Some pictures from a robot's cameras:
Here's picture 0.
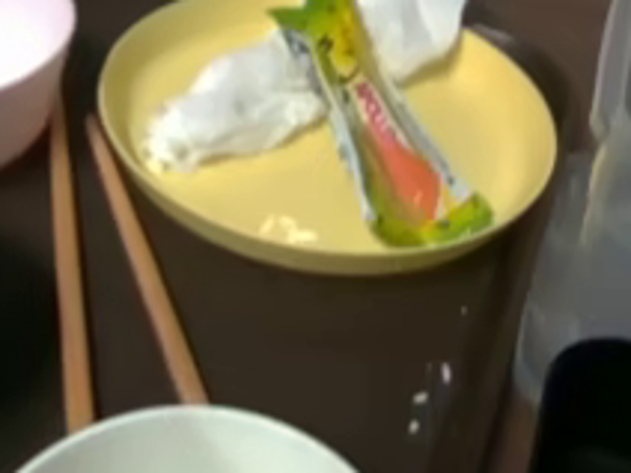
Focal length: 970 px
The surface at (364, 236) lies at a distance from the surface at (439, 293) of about 0.03 meters.
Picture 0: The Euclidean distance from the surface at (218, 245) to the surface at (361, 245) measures 0.05 meters.
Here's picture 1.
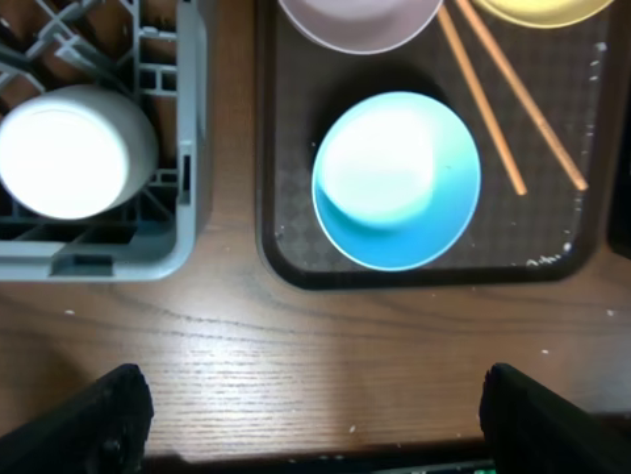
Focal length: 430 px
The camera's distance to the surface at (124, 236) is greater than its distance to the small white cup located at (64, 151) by 0.09 meters.
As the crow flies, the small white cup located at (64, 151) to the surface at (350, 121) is 0.19 meters.
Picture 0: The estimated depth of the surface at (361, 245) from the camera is 0.36 meters.
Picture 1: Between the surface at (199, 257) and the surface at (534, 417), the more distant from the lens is the surface at (199, 257).
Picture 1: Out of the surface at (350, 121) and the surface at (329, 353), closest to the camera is the surface at (350, 121).
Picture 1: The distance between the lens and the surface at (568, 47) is 0.34 meters.
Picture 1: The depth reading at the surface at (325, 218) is 0.30 meters.
